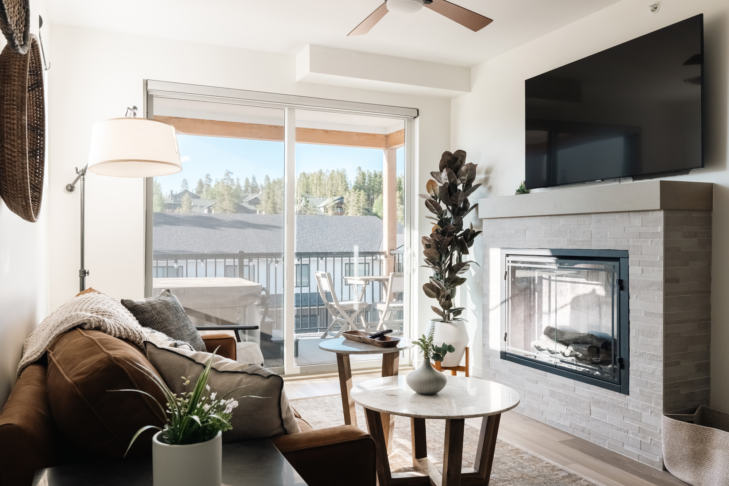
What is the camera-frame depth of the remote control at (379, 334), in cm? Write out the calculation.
Edge pixels: (368, 337), (392, 330)
Real size parallel to the image plane ≈ 13.9 cm
Size in pixels = sqrt((392 - 368)^2 + (337 - 330)^2) = 25 px
Focal length ≈ 540 px
Depth = focal length * real size / size in pixels = 540 * 13.9 / 25 = 300.2 cm
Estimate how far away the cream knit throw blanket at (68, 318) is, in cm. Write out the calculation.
Edge pixels: (18, 366), (148, 336)
Real size parallel to the image plane ≈ 41.3 cm
Size in pixels = sqrt((148 - 18)^2 + (366 - 336)^2) = 133 px
Depth = focal length * real size / size in pixels = 540 * 41.3 / 133 = 167.7 cm
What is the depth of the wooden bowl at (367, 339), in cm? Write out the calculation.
Edge pixels: (342, 333), (397, 343)
Real size parallel to the image plane ≈ 31.0 cm
Size in pixels = sqrt((397 - 342)^2 + (343 - 333)^2) = 56 px
Depth = focal length * real size / size in pixels = 540 * 31.0 / 56 = 298.9 cm
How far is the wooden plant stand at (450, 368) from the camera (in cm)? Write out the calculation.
Edge pixels: (434, 361), (469, 361)
Real size parallel to the image plane ≈ 27.3 cm
Size in pixels = 469 - 434 = 35 px
Depth = focal length * real size / size in pixels = 540 * 27.3 / 35 = 421.2 cm
